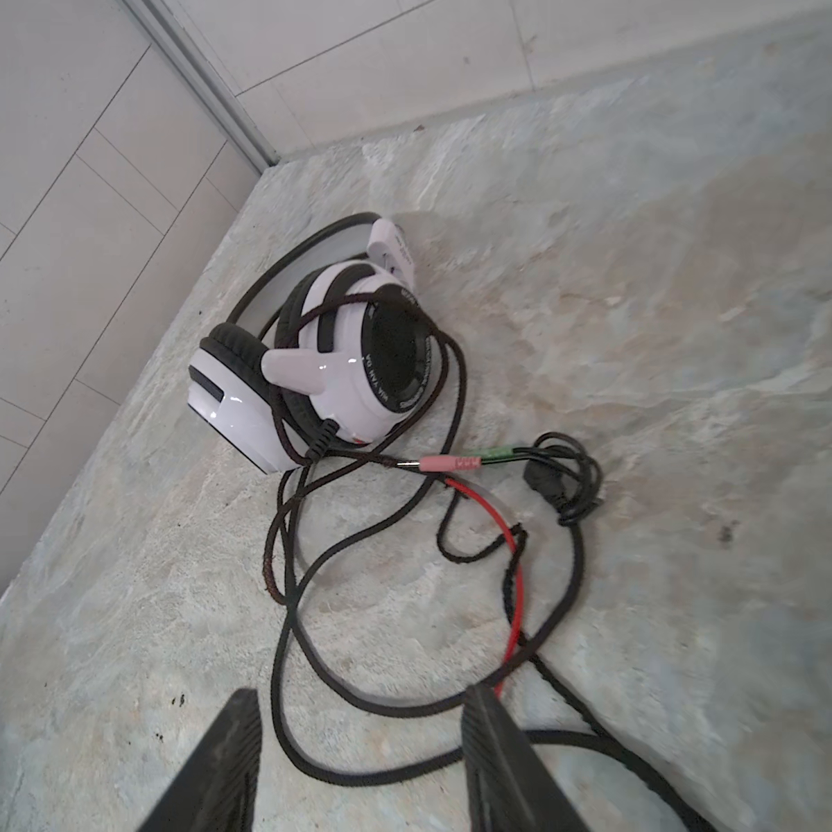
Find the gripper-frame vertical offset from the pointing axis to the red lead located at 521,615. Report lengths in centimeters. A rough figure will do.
7 cm down
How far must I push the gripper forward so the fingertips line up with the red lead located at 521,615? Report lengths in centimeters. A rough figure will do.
~10 cm
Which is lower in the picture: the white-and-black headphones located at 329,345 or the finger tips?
the finger tips
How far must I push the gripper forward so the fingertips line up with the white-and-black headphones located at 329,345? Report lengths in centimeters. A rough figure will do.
~17 cm
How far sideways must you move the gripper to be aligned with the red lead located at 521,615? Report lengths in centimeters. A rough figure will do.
8 cm to the right
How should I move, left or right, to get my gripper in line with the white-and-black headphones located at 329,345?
left
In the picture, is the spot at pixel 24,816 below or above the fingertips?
below
